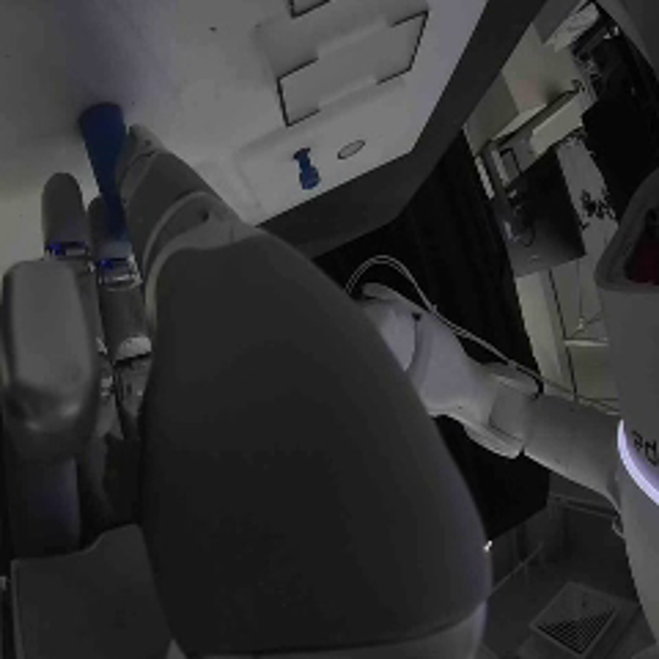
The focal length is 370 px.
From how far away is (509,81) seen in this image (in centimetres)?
124.6

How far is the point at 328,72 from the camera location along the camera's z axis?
0.462 ft

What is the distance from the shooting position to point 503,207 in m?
1.480

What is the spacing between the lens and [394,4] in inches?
4.84

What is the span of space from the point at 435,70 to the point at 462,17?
46mm

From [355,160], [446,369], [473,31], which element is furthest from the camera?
[446,369]

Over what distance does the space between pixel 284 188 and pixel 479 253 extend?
132.5 cm

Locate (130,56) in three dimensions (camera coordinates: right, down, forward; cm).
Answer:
(-5.7, -6.9, 8.9)

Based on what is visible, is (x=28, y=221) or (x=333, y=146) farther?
(x=333, y=146)

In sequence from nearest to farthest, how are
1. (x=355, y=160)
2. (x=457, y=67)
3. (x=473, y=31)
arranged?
(x=473, y=31), (x=457, y=67), (x=355, y=160)

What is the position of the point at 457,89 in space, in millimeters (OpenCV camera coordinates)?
(115, -152, 282)

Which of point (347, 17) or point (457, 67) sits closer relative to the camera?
point (347, 17)

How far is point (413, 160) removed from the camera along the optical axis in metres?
0.422

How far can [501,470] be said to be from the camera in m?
1.533

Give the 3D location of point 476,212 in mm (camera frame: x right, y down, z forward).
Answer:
(600, -351, 1438)

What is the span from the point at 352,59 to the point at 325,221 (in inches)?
13.84

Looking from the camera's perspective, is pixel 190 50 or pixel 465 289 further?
pixel 465 289

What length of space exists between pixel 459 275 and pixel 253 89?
1401 mm

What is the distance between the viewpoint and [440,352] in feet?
1.827

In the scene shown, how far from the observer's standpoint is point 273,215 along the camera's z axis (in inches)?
13.86

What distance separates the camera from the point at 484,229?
4.736 feet

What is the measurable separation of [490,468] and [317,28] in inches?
66.38

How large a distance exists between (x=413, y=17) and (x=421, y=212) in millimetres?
1362
